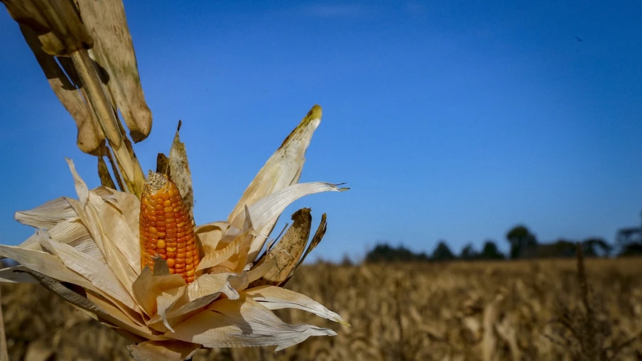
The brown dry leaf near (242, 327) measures 0.040 m across.
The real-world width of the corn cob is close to 0.044 m.
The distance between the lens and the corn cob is 0.587 m.
